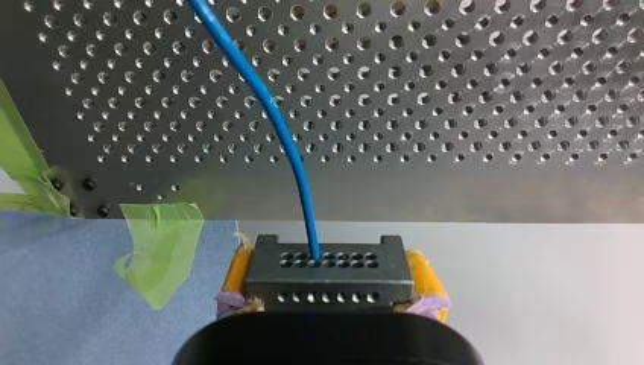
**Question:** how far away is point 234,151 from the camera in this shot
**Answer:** 35.4 cm

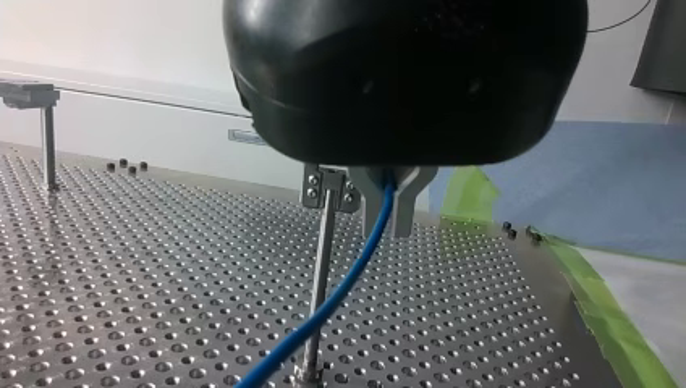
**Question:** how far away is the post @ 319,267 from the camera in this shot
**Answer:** 26.9 cm

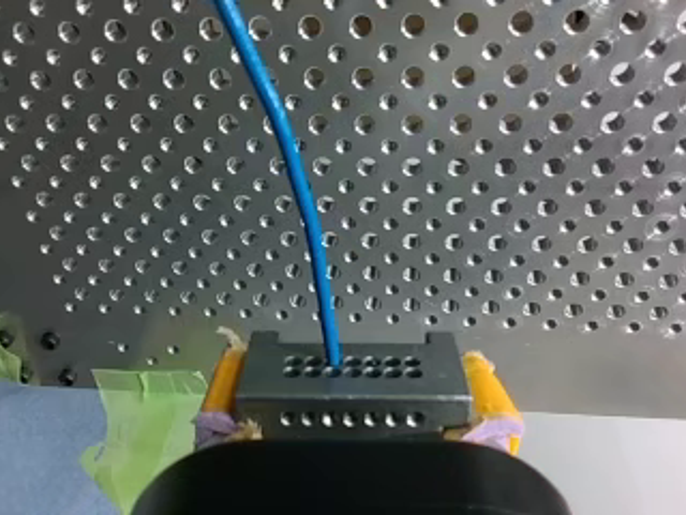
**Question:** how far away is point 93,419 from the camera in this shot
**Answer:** 48.9 cm

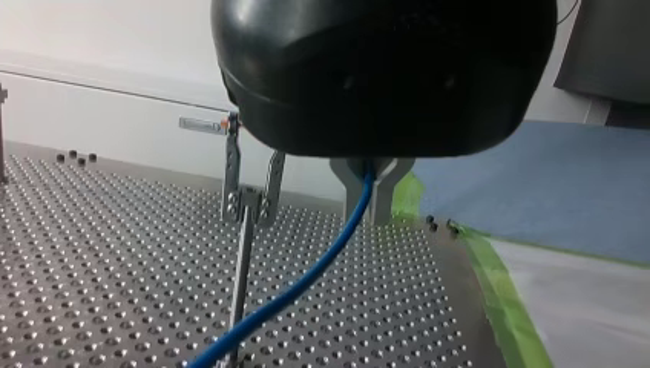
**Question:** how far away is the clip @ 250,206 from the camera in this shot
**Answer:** 27.2 cm

